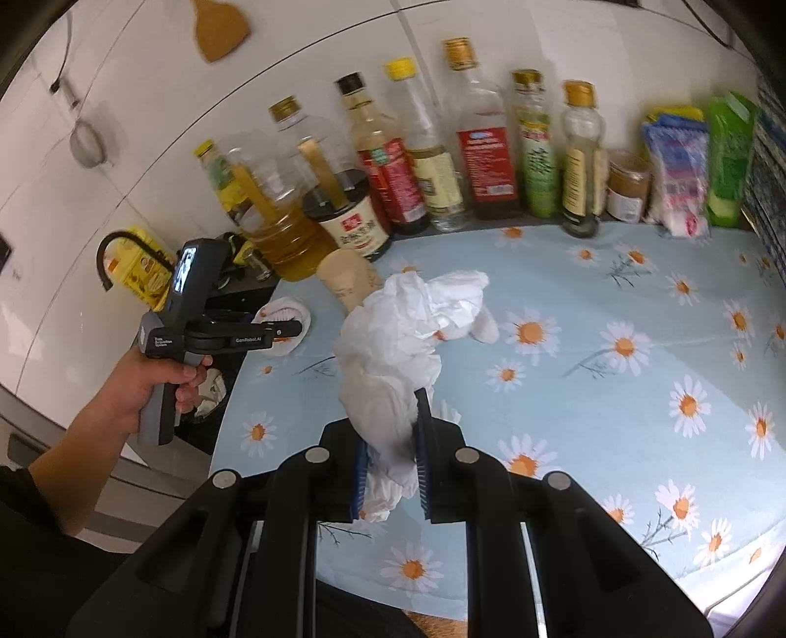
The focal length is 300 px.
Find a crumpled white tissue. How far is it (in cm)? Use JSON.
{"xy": [397, 354], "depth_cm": 10.4}
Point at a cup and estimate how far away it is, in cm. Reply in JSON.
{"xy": [347, 278], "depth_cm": 30.8}
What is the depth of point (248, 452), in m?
0.326
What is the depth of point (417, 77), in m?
0.248
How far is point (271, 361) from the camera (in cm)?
39.6
